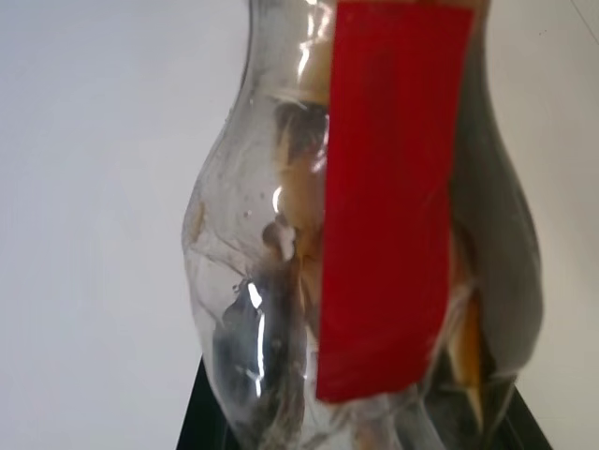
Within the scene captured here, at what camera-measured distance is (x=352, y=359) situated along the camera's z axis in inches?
2.62

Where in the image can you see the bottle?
(374, 234)

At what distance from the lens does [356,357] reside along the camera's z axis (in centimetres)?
6.7

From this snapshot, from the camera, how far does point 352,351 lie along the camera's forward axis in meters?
0.068
